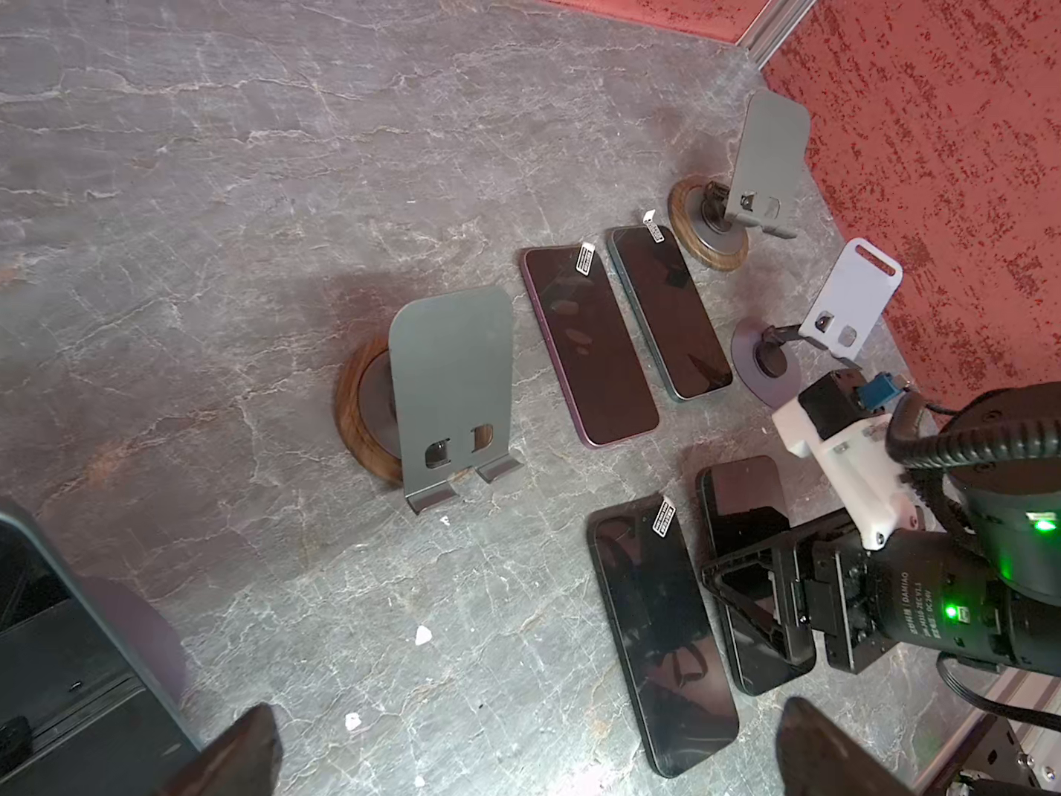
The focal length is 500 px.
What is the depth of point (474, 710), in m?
0.268
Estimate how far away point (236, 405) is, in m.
0.266
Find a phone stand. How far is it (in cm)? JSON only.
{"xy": [744, 202], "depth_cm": 43.2}
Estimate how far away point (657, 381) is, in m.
0.400
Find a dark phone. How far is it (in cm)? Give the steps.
Pixel: (650, 265)
Opposite edges: (632, 226), (706, 392)
Span in the image = √((706 − 632)² + (392 − 226)²) = 182 px
Physical span ≈ 14.6 cm
Depth = focal length × physical span ÷ span in the image = 500 × 14.6 ÷ 182 = 40.1 cm
